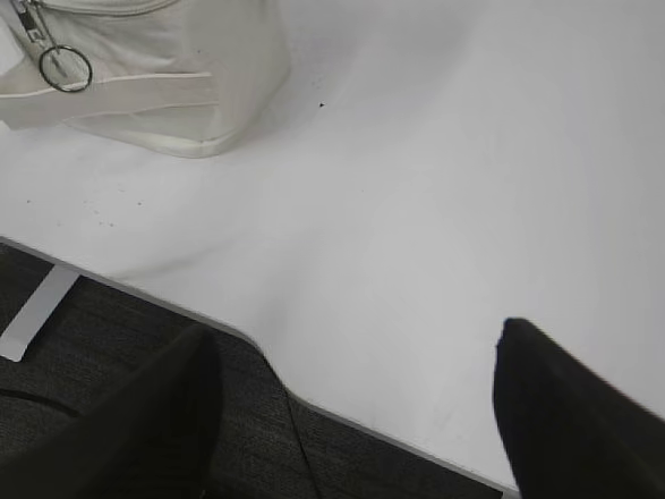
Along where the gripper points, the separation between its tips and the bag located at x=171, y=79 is 25.7cm.
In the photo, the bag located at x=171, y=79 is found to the left of the gripper.
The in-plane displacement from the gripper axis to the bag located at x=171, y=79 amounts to 11.0cm left and 2.7cm up.
